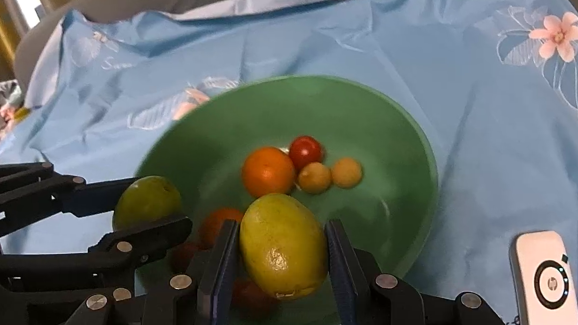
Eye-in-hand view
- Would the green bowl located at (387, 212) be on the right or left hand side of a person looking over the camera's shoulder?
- Right
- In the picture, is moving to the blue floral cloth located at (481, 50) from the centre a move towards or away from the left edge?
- Away from
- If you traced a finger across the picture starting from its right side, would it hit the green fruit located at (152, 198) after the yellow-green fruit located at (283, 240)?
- Yes
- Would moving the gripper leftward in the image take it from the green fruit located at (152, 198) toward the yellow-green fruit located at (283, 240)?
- No
